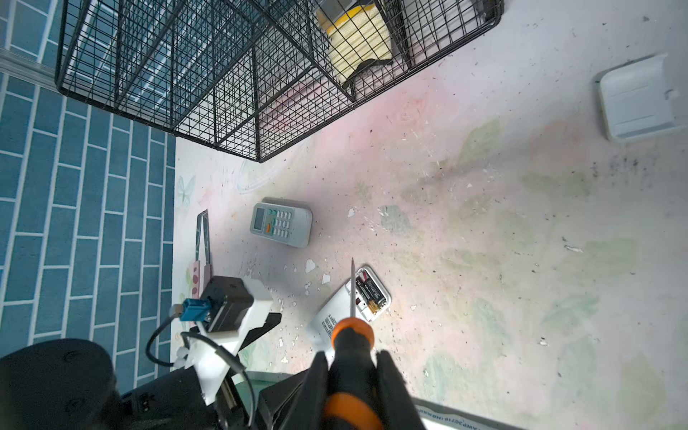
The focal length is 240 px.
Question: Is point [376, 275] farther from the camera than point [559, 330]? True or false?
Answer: true

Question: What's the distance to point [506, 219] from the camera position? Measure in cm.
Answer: 23.1 cm

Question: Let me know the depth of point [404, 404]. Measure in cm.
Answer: 5.8 cm

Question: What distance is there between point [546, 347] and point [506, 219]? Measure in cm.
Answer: 10.7 cm

